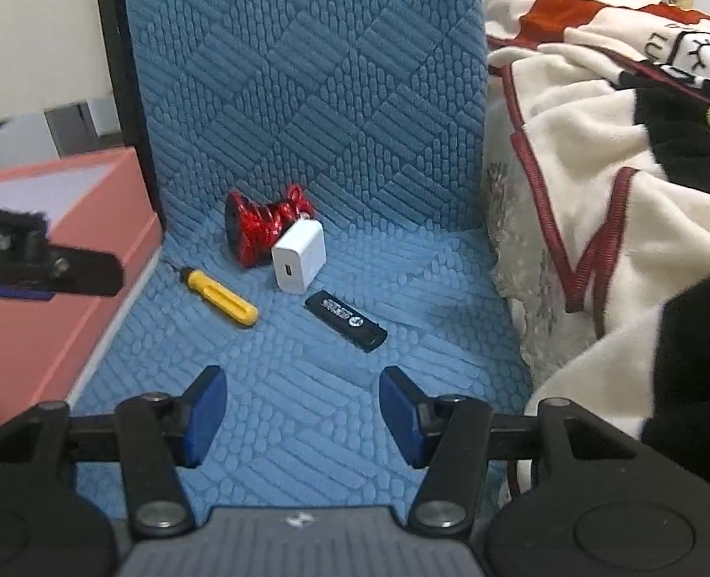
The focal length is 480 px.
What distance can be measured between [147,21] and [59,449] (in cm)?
47.8

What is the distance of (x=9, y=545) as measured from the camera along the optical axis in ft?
0.14

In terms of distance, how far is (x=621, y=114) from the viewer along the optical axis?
0.915 ft

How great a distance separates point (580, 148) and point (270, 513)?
31.0 cm

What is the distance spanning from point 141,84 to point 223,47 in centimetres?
10.0

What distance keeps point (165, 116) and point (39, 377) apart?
0.30m

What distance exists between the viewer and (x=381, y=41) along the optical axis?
41.6 centimetres

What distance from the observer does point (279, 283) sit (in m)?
0.45

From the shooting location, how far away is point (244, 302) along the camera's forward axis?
0.42 metres

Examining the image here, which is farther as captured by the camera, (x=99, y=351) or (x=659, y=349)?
(x=99, y=351)

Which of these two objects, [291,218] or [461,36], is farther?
[291,218]

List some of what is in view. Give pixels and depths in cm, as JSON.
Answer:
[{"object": "yellow screwdriver", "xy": [222, 296], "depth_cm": 43.1}, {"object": "white charger cube", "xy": [298, 256], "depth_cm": 42.6}, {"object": "patterned blanket", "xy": [648, 136], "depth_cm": 25.8}, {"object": "red shiny ornament", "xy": [266, 225], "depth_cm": 45.8}, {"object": "pink box", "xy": [38, 337], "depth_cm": 31.9}, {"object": "black flat stick", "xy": [346, 320], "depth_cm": 40.6}]

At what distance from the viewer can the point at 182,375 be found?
371 mm

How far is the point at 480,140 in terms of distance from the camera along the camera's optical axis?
1.519 ft

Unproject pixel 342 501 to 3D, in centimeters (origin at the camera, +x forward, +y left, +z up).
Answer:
(27.9, 0.5, -13.4)

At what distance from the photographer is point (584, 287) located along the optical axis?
0.810ft

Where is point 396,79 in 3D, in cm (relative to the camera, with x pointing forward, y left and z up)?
(43.6, -4.4, 20.3)

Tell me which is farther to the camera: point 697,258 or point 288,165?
point 288,165
